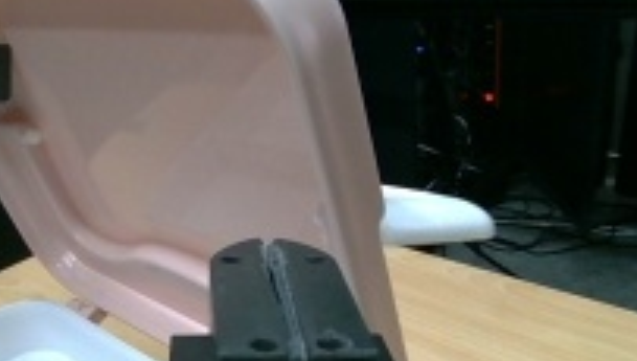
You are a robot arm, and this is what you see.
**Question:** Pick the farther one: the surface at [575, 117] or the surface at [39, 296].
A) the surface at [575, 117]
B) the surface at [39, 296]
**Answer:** A) the surface at [575, 117]

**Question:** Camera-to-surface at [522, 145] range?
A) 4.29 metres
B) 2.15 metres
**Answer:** B) 2.15 metres

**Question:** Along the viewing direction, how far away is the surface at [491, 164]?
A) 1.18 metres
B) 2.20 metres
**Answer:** B) 2.20 metres

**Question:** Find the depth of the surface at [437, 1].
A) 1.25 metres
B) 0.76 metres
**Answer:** A) 1.25 metres

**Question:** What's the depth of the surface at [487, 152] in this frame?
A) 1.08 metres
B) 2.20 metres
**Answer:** B) 2.20 metres

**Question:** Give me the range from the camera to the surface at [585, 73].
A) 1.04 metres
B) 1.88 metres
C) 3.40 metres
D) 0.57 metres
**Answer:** B) 1.88 metres

